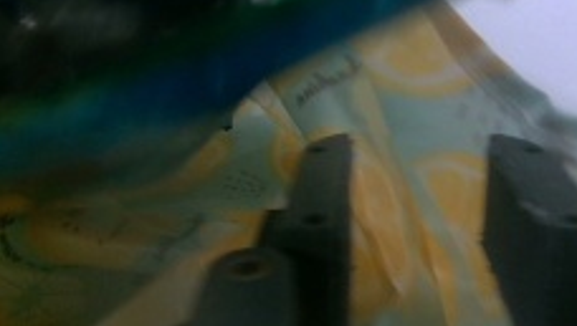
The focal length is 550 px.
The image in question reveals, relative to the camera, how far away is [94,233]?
0.18 m

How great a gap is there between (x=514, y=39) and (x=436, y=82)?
0.194 feet

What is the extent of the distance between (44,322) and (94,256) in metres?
0.02

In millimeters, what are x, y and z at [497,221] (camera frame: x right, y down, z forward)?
(36, 10, 91)

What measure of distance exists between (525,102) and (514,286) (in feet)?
0.50

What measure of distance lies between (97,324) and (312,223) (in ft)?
0.37

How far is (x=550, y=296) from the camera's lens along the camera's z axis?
0.07 m

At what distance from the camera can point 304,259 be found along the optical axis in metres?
0.07

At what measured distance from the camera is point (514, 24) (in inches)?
9.82

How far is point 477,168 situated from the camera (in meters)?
0.19

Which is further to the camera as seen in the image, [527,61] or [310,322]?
[527,61]

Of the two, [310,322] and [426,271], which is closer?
[310,322]

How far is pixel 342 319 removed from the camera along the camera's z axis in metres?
0.08

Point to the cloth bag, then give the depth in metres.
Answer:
[92,261], 0.175 metres

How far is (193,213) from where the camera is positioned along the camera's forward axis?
7.21 inches

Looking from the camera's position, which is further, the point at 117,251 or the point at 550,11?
the point at 550,11

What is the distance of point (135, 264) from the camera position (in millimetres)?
176

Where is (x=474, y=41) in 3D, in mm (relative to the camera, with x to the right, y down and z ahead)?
(83, -55, 236)
